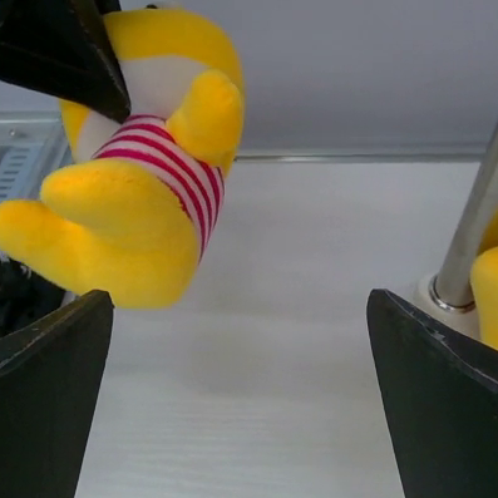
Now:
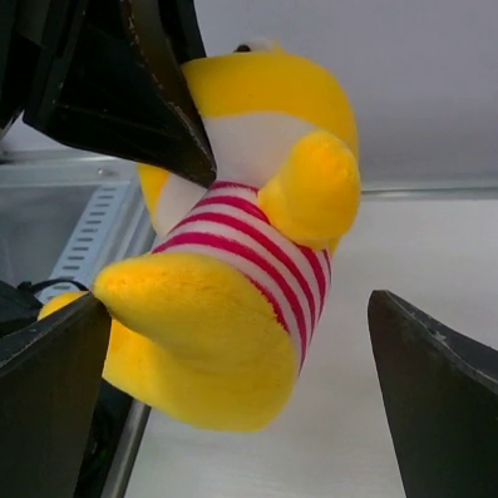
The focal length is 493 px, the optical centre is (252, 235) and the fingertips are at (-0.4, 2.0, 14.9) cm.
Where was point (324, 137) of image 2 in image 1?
[217, 73]
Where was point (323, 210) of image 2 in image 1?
[217, 129]
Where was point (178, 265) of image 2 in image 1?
[108, 166]
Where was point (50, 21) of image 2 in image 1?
out of view
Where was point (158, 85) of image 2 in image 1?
[84, 30]
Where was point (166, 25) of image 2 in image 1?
out of view
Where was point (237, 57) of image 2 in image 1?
[147, 12]
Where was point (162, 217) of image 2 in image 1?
[83, 149]
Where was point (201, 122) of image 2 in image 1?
[118, 64]
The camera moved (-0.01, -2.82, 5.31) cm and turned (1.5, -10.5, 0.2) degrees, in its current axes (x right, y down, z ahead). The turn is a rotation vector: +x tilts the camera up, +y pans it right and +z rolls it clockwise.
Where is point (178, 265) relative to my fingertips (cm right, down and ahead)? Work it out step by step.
In image 1: (108, 166)
Lens distortion: small
Without the rotation = (108, 166) rotated by (-1.5, 10.5, -0.2) degrees = (202, 182)
Shift in y = 182 − 265 = -83 px
Pixels from centre = 182 − 235 = -53 px
Depth = (focal length × move down − pixels from centre × move ahead) / shift = (493 × (-2.82) − (-53) × 5.31) / (-83) = (-1390.26 − (-281.43)) / (-83) = -1108.83 / (-83) = 13.4 cm
Right of the camera = (x − centre x) × depth / focal length = (178 − 252) × 13.4 / 493 = -2.0 cm
Down from the camera = (y − centre y) × depth / focal length = (265 − 235) × 13.4 / 493 = 0.8 cm
Offset = (right, down, depth) − fingertips = (-2.0, 0.8, 13.4) − (-0.4, 2.0, 14.9) = (-1.6, -1.2, -1.5) cm
Between the fingers? no
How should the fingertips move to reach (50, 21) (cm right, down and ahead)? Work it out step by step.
In image 1: out of view, so can't triangulate
Estimated depth ≈ 14.6 cm
Right of the camera = (x − centre x) × depth / focal length = (50 − 252) × 14.6 / 493 = -6.0 cm
Down from the camera = (y − centre y) × depth / focal length = (21 − 235) × 14.6 / 493 = -6.3 cm
Offset = (right, down, depth) − fingertips = (-6.0, -6.3, 14.6) − (-0.4, 2.0, 14.9) = (-5.6, -8.3, -0.3) cm
Between the fingers? no
